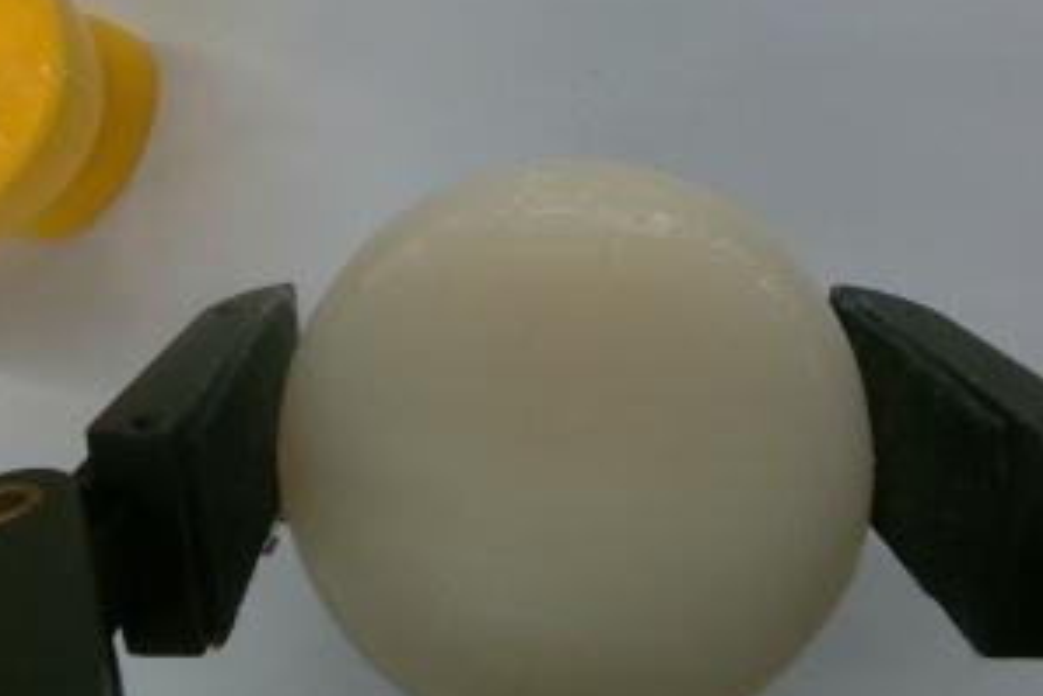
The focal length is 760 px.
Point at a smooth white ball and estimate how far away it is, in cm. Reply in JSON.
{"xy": [575, 442], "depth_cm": 8.1}
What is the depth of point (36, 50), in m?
0.14
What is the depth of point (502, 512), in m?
0.08
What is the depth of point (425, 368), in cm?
8.2
